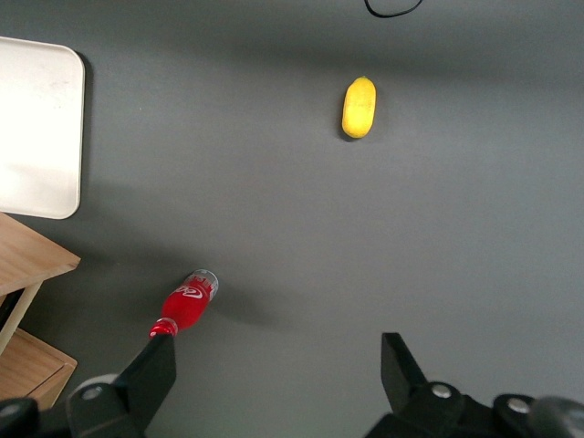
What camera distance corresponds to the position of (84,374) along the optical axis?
24.42 inches

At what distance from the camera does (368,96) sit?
1.673ft

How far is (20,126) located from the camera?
55.2 centimetres

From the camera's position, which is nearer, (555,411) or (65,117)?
(555,411)

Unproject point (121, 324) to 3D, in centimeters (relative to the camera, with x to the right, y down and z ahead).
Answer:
(-30.3, 18.3, 60.7)

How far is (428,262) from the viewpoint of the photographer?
0.599m

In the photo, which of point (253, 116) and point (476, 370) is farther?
point (476, 370)

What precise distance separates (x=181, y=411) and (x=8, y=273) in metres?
0.433

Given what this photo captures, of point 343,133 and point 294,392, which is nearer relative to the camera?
point 343,133

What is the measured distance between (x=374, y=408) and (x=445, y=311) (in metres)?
0.221

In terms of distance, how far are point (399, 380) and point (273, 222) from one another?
481mm

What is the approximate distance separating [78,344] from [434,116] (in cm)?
72.0

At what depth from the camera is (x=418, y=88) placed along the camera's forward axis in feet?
1.827

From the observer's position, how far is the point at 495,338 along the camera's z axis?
24.54 inches

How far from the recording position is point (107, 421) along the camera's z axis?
3.17 inches

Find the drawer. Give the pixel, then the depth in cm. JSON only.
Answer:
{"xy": [32, 260], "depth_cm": 36.4}

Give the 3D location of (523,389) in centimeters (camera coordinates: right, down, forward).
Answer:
(41.7, 31.3, 64.0)

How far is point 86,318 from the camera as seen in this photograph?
1.983 ft
